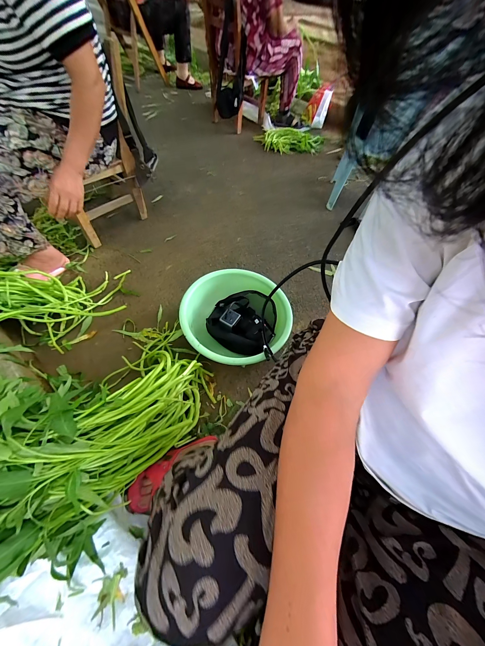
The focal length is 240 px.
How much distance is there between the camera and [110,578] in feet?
1.324

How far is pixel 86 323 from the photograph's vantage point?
2.549ft

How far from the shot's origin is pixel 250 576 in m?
0.202

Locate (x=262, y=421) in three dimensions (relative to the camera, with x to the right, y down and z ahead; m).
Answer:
(0.023, 0.114, 0.274)

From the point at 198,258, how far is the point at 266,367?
0.564 m

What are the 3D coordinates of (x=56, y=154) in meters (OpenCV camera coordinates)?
(-0.526, -0.478, 0.669)

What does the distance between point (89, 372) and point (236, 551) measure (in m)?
0.704

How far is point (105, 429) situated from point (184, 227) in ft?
3.008

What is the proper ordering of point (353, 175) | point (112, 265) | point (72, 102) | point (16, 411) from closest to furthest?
1. point (16, 411)
2. point (72, 102)
3. point (112, 265)
4. point (353, 175)

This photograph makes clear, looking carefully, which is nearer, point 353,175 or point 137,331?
point 137,331

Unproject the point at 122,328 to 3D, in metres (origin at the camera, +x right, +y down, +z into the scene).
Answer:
(-0.407, 0.018, 0.803)

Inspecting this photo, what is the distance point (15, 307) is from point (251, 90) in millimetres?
2148

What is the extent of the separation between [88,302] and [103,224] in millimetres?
455

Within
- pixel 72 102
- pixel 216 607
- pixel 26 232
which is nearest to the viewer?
pixel 216 607

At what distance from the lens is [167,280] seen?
3.081 ft

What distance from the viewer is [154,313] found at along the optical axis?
851 millimetres

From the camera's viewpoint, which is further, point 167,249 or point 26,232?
point 167,249

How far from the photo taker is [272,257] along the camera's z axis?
1.068 metres

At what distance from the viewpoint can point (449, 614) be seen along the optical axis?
21.0cm

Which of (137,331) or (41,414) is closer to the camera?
(41,414)

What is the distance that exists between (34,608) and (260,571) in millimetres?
527

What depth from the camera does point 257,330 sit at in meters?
0.749

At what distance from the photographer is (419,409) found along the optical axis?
223 millimetres
